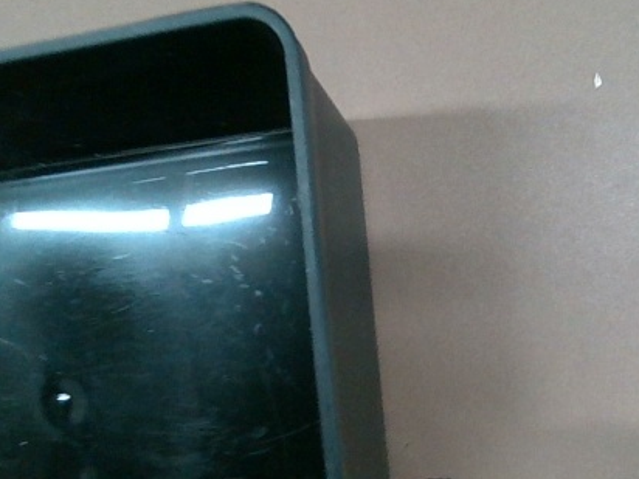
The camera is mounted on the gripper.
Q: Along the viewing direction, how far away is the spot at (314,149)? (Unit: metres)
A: The estimated depth of the spot at (314,149) from the camera is 0.146 m.
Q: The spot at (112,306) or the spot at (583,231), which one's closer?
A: For the spot at (583,231) versus the spot at (112,306), closer to the camera is the spot at (583,231).
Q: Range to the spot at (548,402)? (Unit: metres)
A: From where the picture was taken, the spot at (548,402) is about 0.227 m away.
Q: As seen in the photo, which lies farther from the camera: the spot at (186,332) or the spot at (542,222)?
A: Ranking the spot at (186,332) and the spot at (542,222) by depth, the farther comes out as the spot at (186,332).
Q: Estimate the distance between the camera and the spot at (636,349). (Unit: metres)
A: Looking through the camera, the spot at (636,349) is about 0.218 m away.
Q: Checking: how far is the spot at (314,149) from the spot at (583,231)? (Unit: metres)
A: The segment joining the spot at (314,149) and the spot at (583,231) has a length of 0.130 m.
